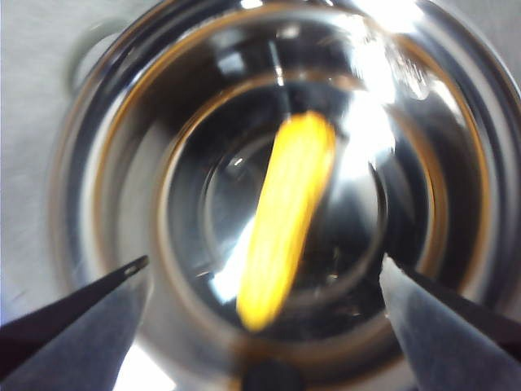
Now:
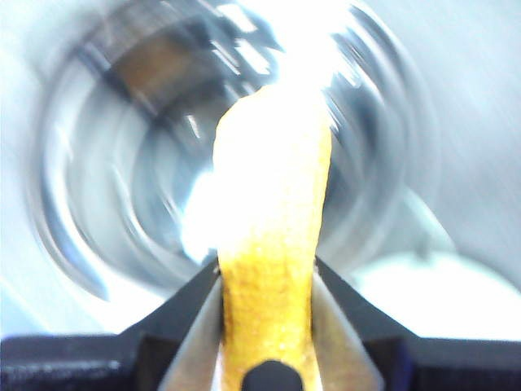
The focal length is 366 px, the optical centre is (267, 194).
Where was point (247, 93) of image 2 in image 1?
hidden
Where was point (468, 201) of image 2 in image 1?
out of view
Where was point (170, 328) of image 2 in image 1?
on the gripper
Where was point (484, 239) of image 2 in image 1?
out of view
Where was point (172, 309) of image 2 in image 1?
on the gripper
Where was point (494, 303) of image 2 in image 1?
out of view
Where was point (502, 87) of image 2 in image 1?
out of view
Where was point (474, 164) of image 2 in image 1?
out of view
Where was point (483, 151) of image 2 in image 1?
out of view
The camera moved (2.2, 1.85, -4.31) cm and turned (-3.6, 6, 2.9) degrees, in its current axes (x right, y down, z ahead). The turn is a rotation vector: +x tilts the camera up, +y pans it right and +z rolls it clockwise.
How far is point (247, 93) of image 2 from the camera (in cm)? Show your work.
Same point in image 1: hidden, so can't triangulate
Depth by eye ≈ 31.9 cm
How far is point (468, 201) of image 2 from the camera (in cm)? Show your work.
Same point in image 1: out of view, so can't triangulate
Depth by eye ≈ 33.4 cm
